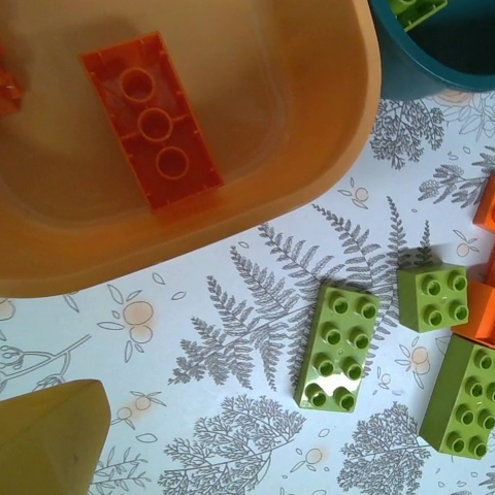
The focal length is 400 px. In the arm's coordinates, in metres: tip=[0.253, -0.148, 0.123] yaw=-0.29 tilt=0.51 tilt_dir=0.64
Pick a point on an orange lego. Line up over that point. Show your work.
Orange lego: pixel (152, 119)
Where the gripper would land: (233, 309)
Error right in the image ≈ -0.034 m
Error up in the image ≈ 0.084 m
Image right, in the arm's axes = (cos(yaw), sin(yaw)) = (cos(-0.29), sin(-0.29)) = (0.958, -0.286)
Image up, in the arm's axes = (-sin(yaw), cos(yaw)) = (0.286, 0.958)
Move = error right · image right + error up · image up = -0.034 · (0.958, -0.286) + 0.084 · (0.286, 0.958) = (-0.009, 0.090) m
Target = tip + move = (0.253, -0.148) + (-0.009, 0.090) = (0.244, -0.058) m
Distance to move = √((-0.009)² + 0.090²) = 0.090 m
Lined up to begin with (within 0.02 m)? 0.090 ≥ 0.02, so no
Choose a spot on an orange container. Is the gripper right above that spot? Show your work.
Orange container: pixel (306, 155)
Where the gripper would land: (233, 309)
Error right in the image ≈ 0.026 m
Error up in the image ≈ 0.069 m
Image right, in the arm's axes = (cos(yaw), sin(yaw)) = (cos(-0.29), sin(-0.29)) = (0.958, -0.286)
Image up, in the arm's axes = (-sin(yaw), cos(yaw)) = (0.286, 0.958)
Move = error right · image right + error up · image up = 0.026 · (0.958, -0.286) + 0.069 · (0.286, 0.958) = (0.045, 0.059) m
Target = tip + move = (0.253, -0.148) + (0.045, 0.059) = (0.298, -0.089) m
Distance to move = √(0.045² + 0.059²) = 0.074 m
Lined up (within 0.02 m)? 0.074 ≥ 0.02, so no
